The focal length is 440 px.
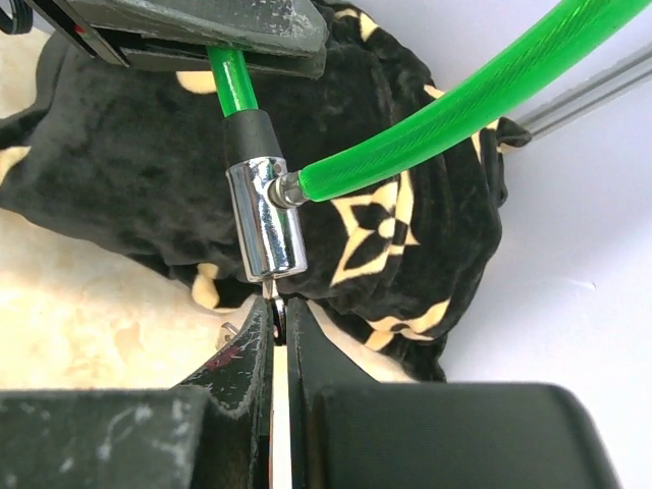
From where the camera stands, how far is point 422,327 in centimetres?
59.0

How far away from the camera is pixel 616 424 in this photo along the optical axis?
20.60 inches

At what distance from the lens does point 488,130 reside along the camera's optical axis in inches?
24.03

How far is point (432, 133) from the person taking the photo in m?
0.098

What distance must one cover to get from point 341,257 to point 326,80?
0.173 metres

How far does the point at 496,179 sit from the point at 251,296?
355 millimetres

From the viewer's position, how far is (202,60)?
0.534 feet

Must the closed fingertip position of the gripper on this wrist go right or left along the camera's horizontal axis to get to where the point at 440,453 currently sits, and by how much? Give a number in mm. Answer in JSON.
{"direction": "right", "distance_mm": 22}

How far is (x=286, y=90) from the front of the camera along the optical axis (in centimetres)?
37.6

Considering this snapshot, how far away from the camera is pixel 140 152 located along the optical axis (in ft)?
1.118

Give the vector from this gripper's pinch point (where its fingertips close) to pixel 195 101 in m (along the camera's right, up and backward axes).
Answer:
(-0.091, 0.135, -0.194)

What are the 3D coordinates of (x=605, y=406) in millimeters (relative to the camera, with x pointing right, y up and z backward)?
(331, -193, -537)

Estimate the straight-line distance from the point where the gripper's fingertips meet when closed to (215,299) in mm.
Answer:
340

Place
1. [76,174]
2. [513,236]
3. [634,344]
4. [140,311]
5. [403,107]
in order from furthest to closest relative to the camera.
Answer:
[513,236]
[634,344]
[403,107]
[140,311]
[76,174]

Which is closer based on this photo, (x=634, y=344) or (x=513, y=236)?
(x=634, y=344)

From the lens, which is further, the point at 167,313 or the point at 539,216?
the point at 539,216

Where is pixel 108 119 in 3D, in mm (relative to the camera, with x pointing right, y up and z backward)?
(-171, 98, -335)

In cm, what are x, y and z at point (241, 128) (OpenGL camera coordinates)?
(-2.7, 3.7, -13.9)

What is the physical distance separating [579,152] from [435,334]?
0.336 meters

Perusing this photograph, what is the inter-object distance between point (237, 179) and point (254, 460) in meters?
0.098

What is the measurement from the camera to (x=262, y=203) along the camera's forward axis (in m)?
0.134

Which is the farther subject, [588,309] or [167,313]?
[588,309]

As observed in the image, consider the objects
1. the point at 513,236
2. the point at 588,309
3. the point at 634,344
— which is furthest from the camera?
the point at 513,236

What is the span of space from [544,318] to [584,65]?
352 millimetres

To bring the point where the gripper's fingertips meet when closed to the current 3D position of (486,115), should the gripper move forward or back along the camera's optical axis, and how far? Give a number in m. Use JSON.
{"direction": "back", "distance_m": 0.057}

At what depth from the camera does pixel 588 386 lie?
21.91 inches

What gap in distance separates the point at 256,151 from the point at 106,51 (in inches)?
3.22
